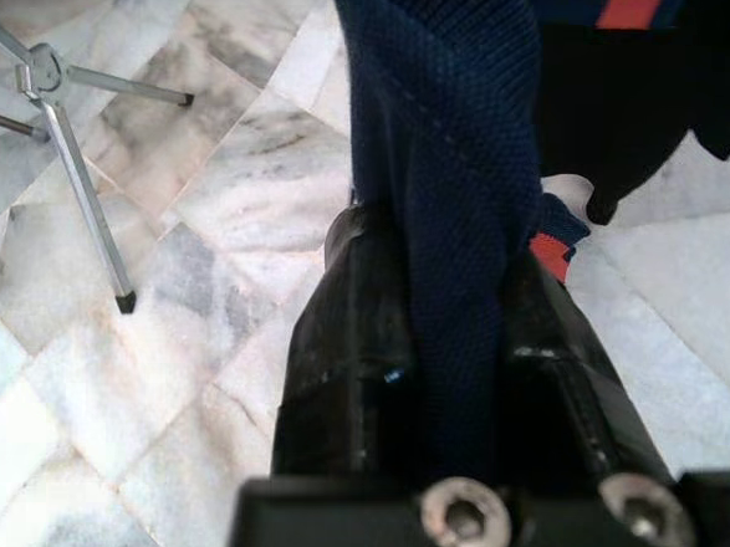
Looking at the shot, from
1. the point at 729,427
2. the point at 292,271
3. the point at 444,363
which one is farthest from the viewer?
the point at 292,271

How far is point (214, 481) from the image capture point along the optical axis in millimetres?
731

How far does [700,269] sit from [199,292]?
797mm

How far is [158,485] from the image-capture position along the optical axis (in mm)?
742

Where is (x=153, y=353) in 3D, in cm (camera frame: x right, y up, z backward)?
(-34.7, -13.1, -82.8)

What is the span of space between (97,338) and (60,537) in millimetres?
297

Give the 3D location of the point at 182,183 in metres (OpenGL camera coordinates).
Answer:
(-0.353, 0.175, -0.965)

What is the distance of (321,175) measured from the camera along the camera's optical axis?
3.016 ft

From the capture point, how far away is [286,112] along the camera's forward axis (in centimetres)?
99.6

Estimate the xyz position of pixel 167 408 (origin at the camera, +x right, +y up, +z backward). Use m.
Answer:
(-0.308, -0.210, -0.787)

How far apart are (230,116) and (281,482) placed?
104.9 centimetres

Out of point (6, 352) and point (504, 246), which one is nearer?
point (504, 246)

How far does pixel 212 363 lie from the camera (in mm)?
805

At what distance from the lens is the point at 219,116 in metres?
1.02

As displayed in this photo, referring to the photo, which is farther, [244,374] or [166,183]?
[166,183]

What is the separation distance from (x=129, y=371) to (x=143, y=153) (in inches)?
17.73

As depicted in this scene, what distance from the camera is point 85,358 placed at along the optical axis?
0.84 m

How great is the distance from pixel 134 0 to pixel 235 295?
885mm

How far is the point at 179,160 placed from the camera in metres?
0.99

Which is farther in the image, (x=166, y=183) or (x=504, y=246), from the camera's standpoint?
(x=166, y=183)

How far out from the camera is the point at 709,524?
0.179ft

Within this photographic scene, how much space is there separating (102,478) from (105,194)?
52.7 cm

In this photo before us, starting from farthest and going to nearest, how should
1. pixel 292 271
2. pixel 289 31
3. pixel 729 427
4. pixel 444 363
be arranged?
pixel 289 31, pixel 292 271, pixel 729 427, pixel 444 363
